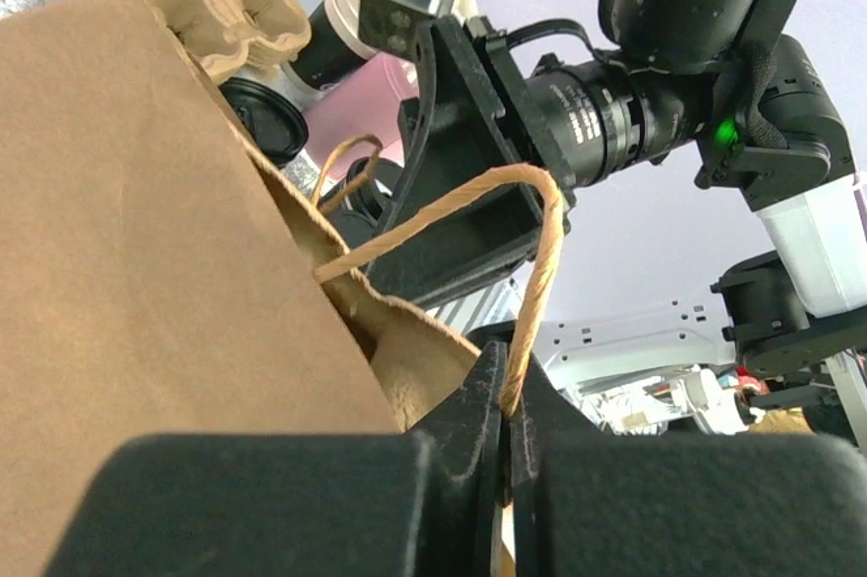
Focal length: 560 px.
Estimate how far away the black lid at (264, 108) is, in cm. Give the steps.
Physical size ≈ 8.6 cm
Edge pixels: (243, 78), (296, 154)
Apparent size = √((296 − 243)² + (154 − 78)²) = 93 px
Depth = focal length × physical size / apparent size = 560 × 8.6 / 93 = 51.8 cm
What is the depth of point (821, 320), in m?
0.448
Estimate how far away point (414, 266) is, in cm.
21.3
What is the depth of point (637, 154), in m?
0.280
